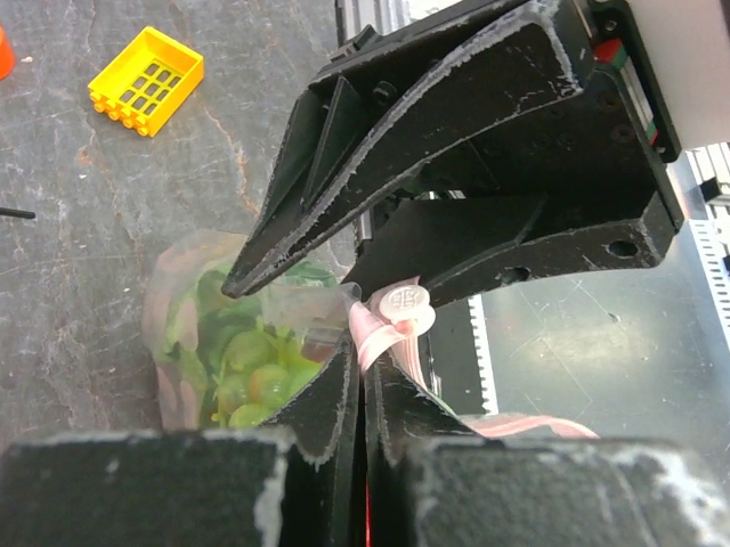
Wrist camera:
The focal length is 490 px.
The estimated depth of pixel <157, 99> from the camera is 51.6 centimeters.
The estimated distance from pixel <399, 245> to pixel <2, 259> is 40.8 centimeters.
The depth at pixel <625, 88> is 11.5 centimeters.
From where the picture was taken, pixel <543, 401> is about 51.5 centimeters away.
The range from the camera to pixel <2, 259> is 42.7 centimeters.
Judging by eye, pixel <399, 245> is 18.4 centimeters from the camera.
Pixel <81, 360> is at a depth of 41.7 centimeters.
